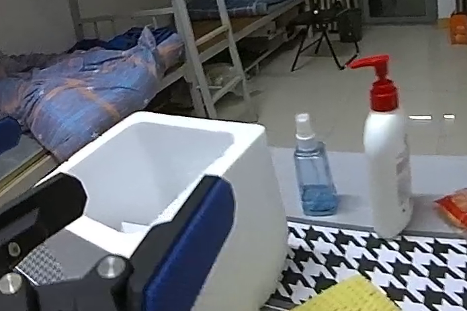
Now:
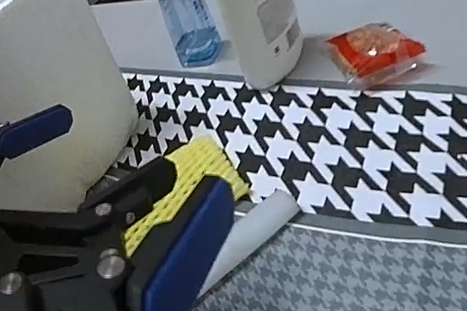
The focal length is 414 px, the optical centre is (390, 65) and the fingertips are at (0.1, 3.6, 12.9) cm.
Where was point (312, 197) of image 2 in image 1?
out of view
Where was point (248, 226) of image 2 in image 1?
out of view
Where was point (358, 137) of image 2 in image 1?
out of view
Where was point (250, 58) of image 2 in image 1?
[384, 216]
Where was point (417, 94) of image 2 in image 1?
out of view
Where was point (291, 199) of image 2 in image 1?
out of view
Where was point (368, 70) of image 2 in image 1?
out of view
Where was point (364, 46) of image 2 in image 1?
out of view
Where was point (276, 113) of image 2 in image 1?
[405, 257]
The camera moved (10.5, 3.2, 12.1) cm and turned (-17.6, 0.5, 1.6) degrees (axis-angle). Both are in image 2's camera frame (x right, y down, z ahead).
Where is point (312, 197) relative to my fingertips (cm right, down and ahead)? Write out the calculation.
In image 1: out of view, so can't triangulate
Depth by eye ~ 24.8 cm
Right of the camera ~ -4.9 cm
Down from the camera ~ 8.3 cm
From the fingertips = (right, down, depth) - fingertips = (-4.9, 8.3, 24.8) - (0.1, 3.6, 12.9) = (-5.0, 4.7, 11.9) cm
Between the fingers? no
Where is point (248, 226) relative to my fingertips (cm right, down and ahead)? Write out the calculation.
In image 1: out of view, so can't triangulate
Depth by eye ~ 22.1 cm
Right of the camera ~ -8.4 cm
Down from the camera ~ 9.6 cm
From the fingertips = (right, down, depth) - fingertips = (-8.4, 9.6, 22.1) - (0.1, 3.6, 12.9) = (-8.5, 6.0, 9.2) cm
Between the fingers? no
